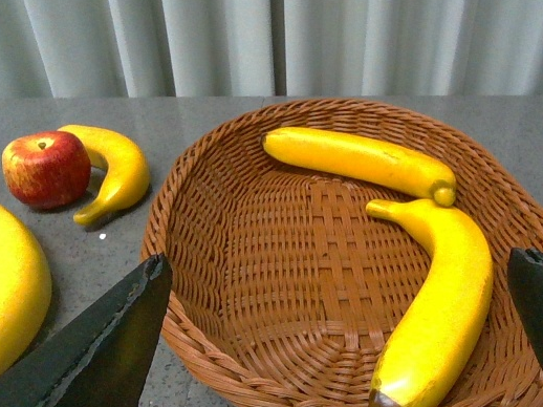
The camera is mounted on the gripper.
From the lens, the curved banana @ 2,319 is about 23.7 cm away.
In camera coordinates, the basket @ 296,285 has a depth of 28.9 cm.
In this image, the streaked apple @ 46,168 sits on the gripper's left.
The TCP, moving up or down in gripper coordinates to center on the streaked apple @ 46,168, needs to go 11.0 cm down.
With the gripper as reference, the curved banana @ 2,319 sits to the left.
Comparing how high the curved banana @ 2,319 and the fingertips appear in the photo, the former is lower.
